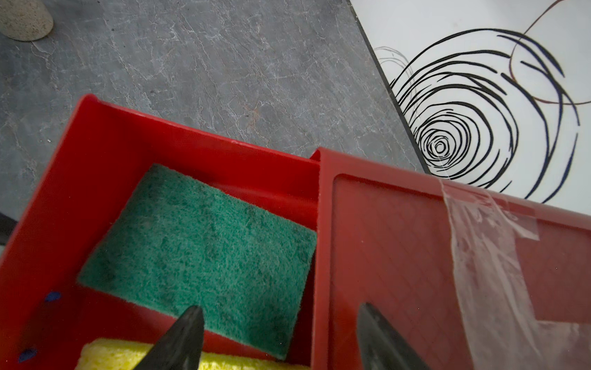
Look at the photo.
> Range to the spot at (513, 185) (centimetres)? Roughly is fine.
38 centimetres
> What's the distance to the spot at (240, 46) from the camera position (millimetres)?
407 millimetres
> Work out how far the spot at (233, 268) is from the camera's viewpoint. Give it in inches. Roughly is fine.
6 inches
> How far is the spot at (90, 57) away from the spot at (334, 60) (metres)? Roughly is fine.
0.41 metres
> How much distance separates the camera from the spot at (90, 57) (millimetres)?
317 millimetres
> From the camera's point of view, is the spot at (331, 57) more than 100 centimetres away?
No
